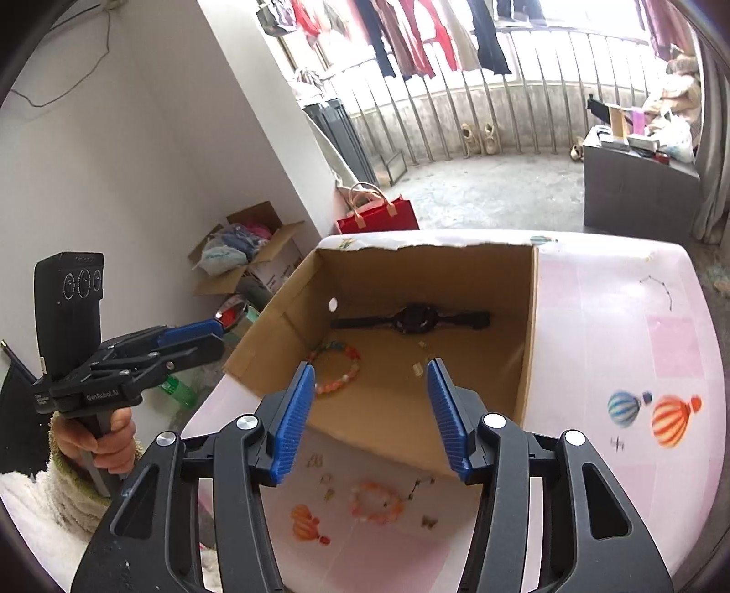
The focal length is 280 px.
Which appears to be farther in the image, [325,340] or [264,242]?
[264,242]

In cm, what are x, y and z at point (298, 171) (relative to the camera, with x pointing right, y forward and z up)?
(-31.4, 108.4, 54.1)

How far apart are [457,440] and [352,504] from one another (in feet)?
0.749

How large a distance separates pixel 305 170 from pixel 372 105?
1488 mm

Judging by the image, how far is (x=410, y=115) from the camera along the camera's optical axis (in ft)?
6.654

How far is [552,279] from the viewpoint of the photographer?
12.89 inches

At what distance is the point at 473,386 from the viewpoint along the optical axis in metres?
0.266

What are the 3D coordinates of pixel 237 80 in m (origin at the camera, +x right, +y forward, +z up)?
(-0.518, 0.739, 0.838)

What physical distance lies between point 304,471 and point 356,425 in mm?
85

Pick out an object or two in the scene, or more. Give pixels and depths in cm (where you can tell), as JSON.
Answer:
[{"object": "bracelet", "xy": [337, 370]}, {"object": "watch", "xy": [413, 318], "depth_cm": 34.5}]

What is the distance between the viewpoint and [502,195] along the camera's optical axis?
1.545 m

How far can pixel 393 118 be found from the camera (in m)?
2.098

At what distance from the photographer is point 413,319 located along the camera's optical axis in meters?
0.343

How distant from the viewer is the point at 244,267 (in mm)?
1063

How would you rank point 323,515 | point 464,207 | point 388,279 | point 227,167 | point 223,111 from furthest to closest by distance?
point 464,207 → point 227,167 → point 223,111 → point 388,279 → point 323,515

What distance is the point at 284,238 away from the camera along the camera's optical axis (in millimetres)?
1110

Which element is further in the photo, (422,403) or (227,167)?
(227,167)

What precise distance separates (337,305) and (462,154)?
2.297 meters
